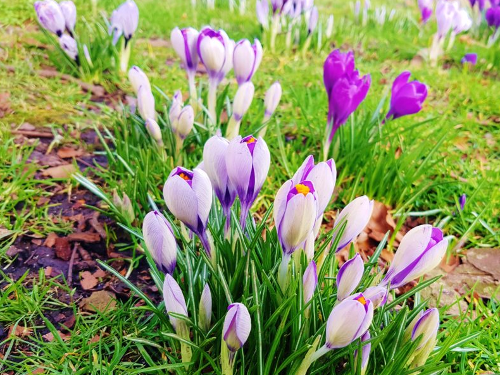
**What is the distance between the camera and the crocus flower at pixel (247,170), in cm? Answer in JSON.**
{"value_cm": 29}

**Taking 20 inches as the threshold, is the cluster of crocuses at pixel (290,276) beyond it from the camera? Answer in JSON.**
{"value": false}

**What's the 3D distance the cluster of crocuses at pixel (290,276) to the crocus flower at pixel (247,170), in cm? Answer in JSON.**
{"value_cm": 6}

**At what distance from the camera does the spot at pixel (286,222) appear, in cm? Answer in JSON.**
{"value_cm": 27}

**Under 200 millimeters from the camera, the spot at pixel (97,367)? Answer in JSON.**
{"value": false}

